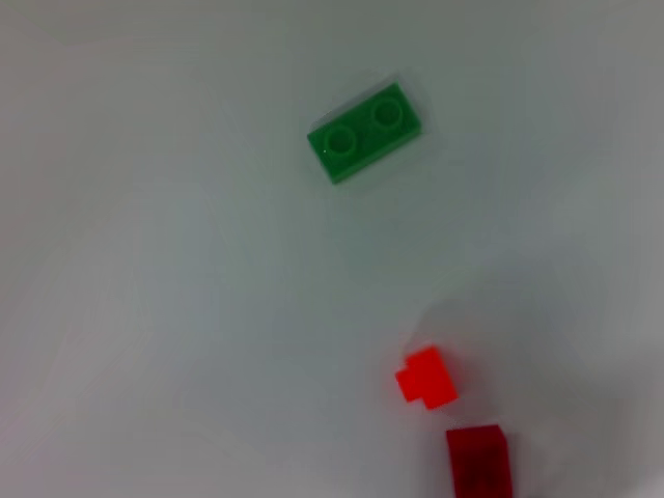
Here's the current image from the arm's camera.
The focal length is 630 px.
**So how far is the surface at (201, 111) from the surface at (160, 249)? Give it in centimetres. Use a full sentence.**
Between the surface at (201, 111) and the surface at (160, 249), the distance is 4.7 cm.

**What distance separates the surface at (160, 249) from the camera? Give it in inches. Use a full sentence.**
The surface at (160, 249) is at a depth of 8.0 in.

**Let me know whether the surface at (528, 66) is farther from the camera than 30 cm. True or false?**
false

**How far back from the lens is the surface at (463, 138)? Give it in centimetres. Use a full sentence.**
The surface at (463, 138) sits 20.2 cm from the camera.

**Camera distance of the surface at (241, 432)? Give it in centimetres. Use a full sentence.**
Along the camera's viewing axis, the surface at (241, 432) is 19.7 cm out.

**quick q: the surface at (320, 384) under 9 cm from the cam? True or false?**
false

